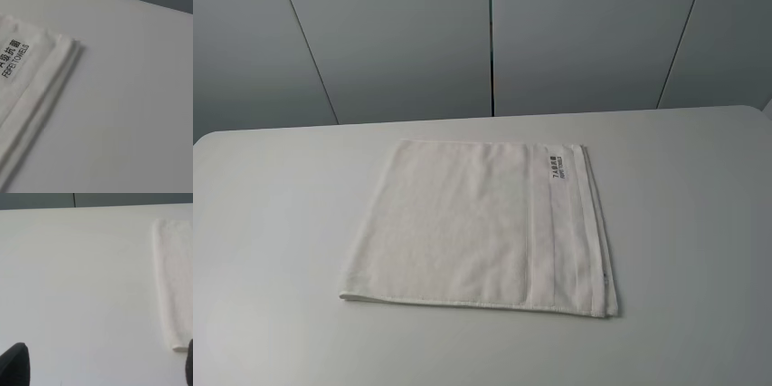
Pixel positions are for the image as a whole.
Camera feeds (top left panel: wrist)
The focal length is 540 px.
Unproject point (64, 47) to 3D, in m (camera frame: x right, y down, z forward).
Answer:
(-0.032, -0.048, 0.546)

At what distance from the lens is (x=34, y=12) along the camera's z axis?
0.575 meters

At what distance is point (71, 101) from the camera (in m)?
0.499

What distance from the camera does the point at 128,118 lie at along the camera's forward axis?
0.499 meters

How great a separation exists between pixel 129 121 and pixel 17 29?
0.152m

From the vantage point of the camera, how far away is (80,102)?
50.1 centimetres

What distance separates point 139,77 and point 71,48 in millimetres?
74

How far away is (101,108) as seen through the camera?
0.501m

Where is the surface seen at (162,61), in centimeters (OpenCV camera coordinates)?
(6.5, -3.4, 56.0)

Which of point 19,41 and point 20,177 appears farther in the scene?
point 19,41

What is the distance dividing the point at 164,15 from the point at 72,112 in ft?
0.601

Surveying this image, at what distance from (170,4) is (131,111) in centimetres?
28.3

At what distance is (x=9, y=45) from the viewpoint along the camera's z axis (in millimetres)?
533

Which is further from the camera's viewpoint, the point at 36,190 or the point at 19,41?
the point at 19,41

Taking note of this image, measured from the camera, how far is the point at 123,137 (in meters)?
0.483

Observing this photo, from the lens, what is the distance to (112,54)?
55.4 centimetres
